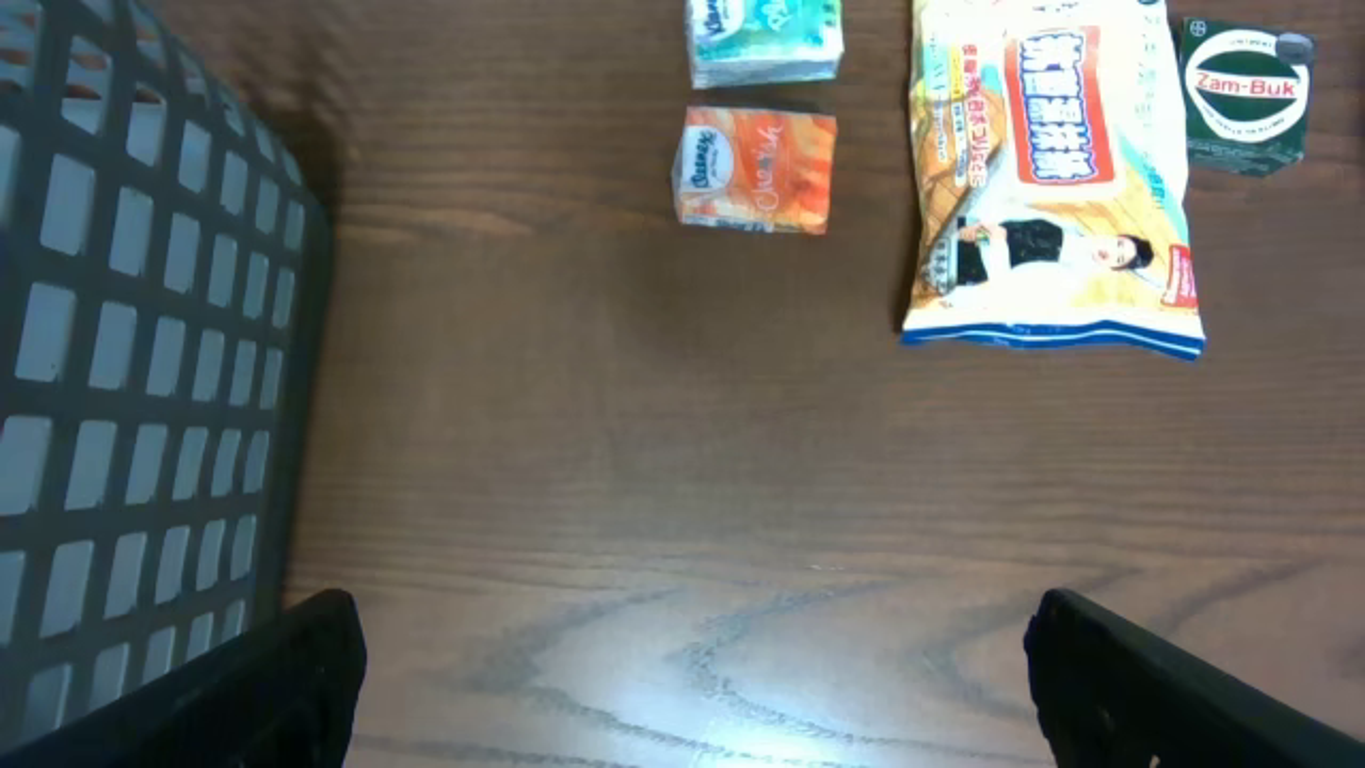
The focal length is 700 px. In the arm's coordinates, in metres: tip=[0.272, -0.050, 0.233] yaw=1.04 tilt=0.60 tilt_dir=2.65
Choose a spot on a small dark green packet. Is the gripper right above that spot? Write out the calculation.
Small dark green packet: at (1244, 62)
Going straight down, the gripper lands at: (699, 526)
Offset right in the picture ≈ 0.255 m
Offset up in the picture ≈ 0.218 m
Picture right, in the arm's axes = (cos(yaw), sin(yaw)) = (cos(1.04), sin(1.04)) = (0.506, 0.862)
Picture up, in the arm's axes = (-sin(yaw), cos(yaw)) = (-0.862, 0.506)
Move = offset right × picture right + offset up × picture up = 0.255 × (0.506, 0.862) + 0.218 × (-0.862, 0.506) = (-0.059, 0.330) m
Target = tip + move = (0.272, -0.050) + (-0.059, 0.330) = (0.213, 0.280) m
Distance to move = √((-0.059)² + 0.330²) = 0.335 m
Lined up (within 0.02 m)? 0.335 ≥ 0.02, so no
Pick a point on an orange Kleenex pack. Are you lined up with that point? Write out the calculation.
Orange Kleenex pack: at (756, 152)
Going straight down, the gripper lands at: (699, 526)
Offset right in the picture ≈ 0.026 m
Offset up in the picture ≈ 0.174 m
Picture right, in the arm's axes = (cos(yaw), sin(yaw)) = (cos(1.04), sin(1.04)) = (0.506, 0.862)
Picture up, in the arm's axes = (-sin(yaw), cos(yaw)) = (-0.862, 0.506)
Move = offset right × picture right + offset up × picture up = 0.026 × (0.506, 0.862) + 0.174 × (-0.862, 0.506) = (-0.137, 0.110) m
Target = tip + move = (0.272, -0.050) + (-0.137, 0.110) = (0.135, 0.060) m
Distance to move = √((-0.137)² + 0.110²) = 0.176 m
Lined up (within 0.02 m)? 0.176 ≥ 0.02, so no
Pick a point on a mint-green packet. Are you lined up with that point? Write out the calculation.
Mint-green packet: at (760, 41)
Going straight down, the gripper lands at: (699, 526)
Offset right in the picture ≈ 0.028 m
Offset up in the picture ≈ 0.229 m
Picture right, in the arm's axes = (cos(yaw), sin(yaw)) = (cos(1.04), sin(1.04)) = (0.506, 0.862)
Picture up, in the arm's axes = (-sin(yaw), cos(yaw)) = (-0.862, 0.506)
Move = offset right × picture right + offset up × picture up = 0.028 × (0.506, 0.862) + 0.229 × (-0.862, 0.506) = (-0.183, 0.140) m
Target = tip + move = (0.272, -0.050) + (-0.183, 0.140) = (0.089, 0.090) m
Distance to move = √((-0.183)² + 0.140²) = 0.230 m
Lined up (within 0.02 m)? 0.230 ≥ 0.02, so no
